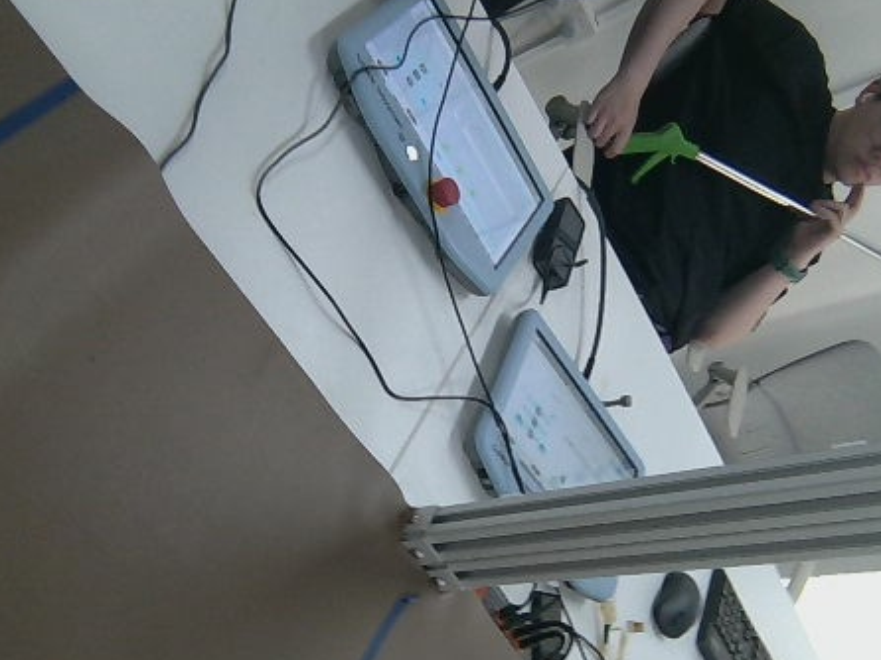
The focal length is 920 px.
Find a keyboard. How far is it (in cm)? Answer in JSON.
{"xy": [731, 649], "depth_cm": 135.1}
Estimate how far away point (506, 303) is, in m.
1.033
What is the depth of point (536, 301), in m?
1.081
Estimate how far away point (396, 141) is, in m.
0.875
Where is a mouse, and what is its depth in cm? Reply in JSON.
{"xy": [676, 609], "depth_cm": 120.2}
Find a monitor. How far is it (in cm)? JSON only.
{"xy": [486, 194], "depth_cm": 99.3}
